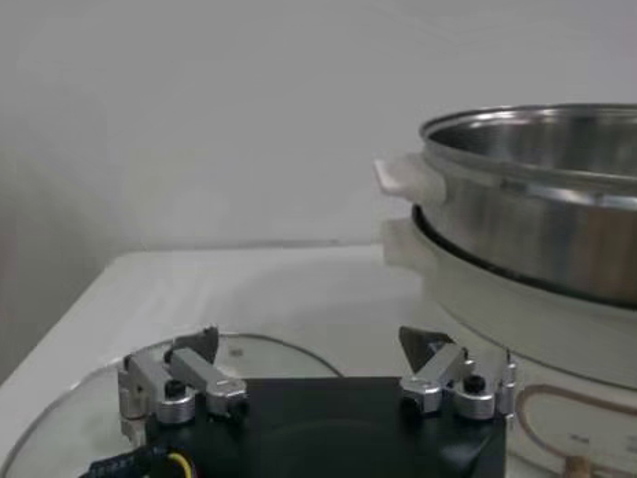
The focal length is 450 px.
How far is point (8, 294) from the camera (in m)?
0.764
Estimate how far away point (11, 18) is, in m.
0.601
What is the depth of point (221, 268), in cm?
64.3
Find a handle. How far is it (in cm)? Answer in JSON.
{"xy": [409, 180], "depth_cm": 32.9}
